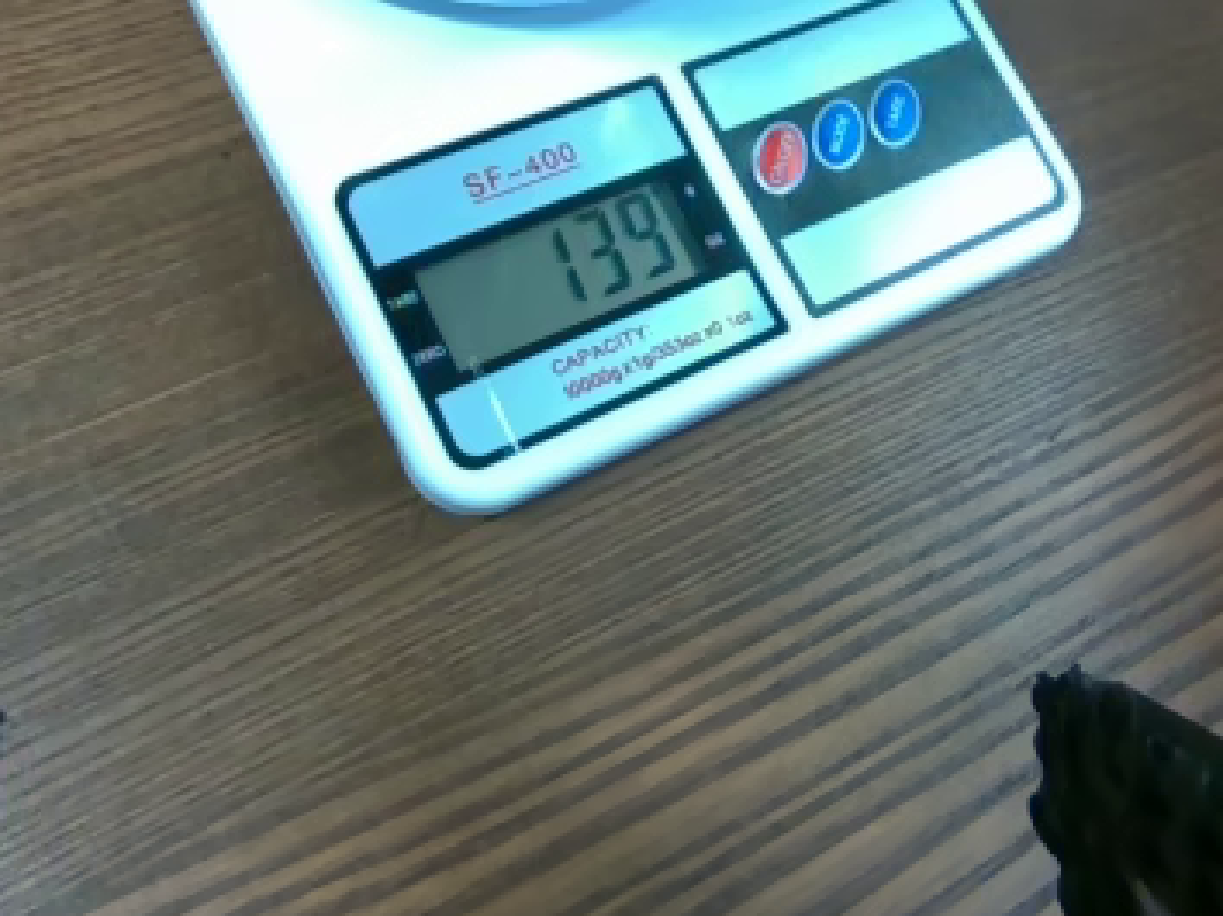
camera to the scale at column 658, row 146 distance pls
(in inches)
8.3 inches
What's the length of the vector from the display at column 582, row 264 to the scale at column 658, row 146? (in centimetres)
2.9 centimetres
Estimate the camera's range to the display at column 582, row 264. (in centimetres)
20.1 centimetres
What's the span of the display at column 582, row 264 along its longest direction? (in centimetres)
5.0 centimetres
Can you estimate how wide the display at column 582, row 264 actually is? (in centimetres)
1.9 centimetres
